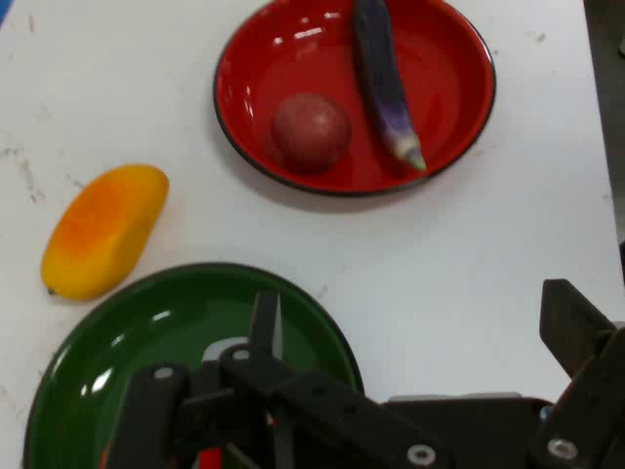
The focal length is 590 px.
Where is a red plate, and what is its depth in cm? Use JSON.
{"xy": [291, 49], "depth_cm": 56.5}
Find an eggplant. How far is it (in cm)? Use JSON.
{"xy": [383, 90], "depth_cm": 49.6}
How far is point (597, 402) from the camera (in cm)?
10.5
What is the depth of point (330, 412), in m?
0.105
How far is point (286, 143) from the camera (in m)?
0.470
